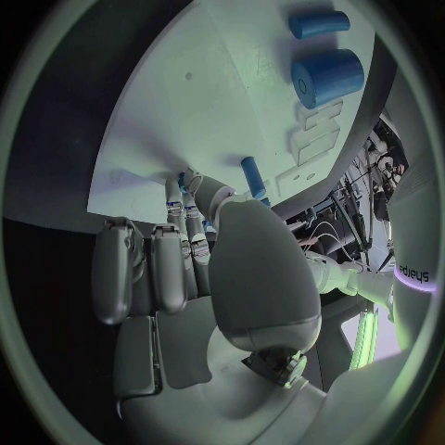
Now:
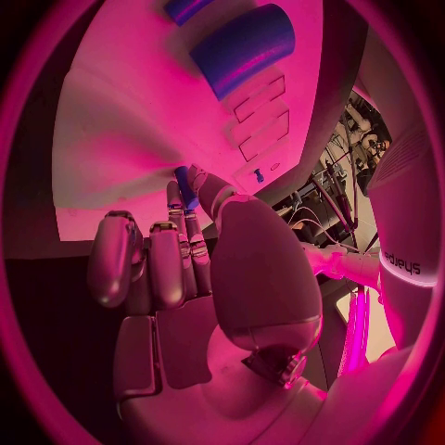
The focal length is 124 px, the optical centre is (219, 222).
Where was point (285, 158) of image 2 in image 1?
[319, 170]
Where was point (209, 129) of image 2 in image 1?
[278, 128]
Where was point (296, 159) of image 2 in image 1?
[326, 173]
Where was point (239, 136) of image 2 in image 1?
[301, 142]
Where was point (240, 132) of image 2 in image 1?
[302, 138]
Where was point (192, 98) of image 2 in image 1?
[278, 97]
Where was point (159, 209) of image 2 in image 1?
hidden
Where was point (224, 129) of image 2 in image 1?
[288, 132]
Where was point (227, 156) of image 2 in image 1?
[281, 158]
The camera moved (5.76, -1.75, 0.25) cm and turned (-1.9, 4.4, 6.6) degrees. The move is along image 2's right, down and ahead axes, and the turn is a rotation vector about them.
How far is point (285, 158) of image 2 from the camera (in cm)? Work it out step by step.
Match in image 1: (319, 170)
Lens distortion: too large to triangulate
Depth ~ 22.9 cm
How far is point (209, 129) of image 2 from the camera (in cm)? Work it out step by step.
Match in image 1: (278, 128)
Lens distortion: too large to triangulate
Depth ~ 11.4 cm
